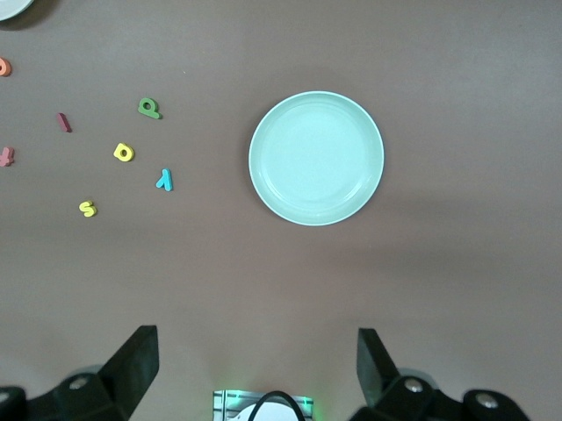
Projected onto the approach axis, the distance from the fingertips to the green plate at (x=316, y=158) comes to 37 centimeters.
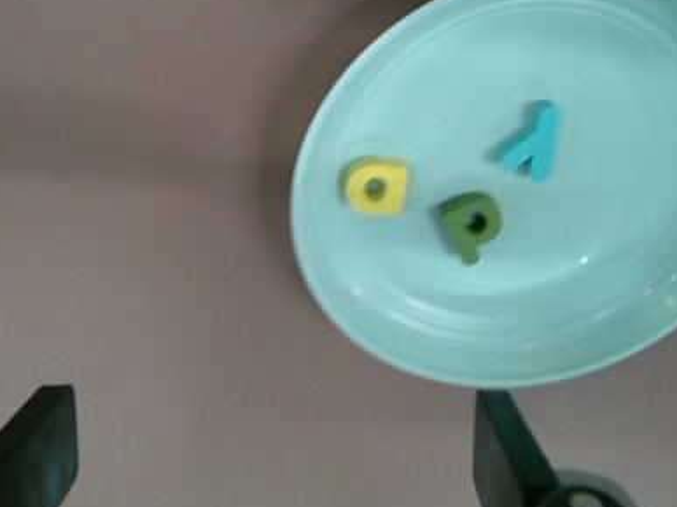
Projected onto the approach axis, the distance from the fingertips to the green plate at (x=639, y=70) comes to 11 centimeters.
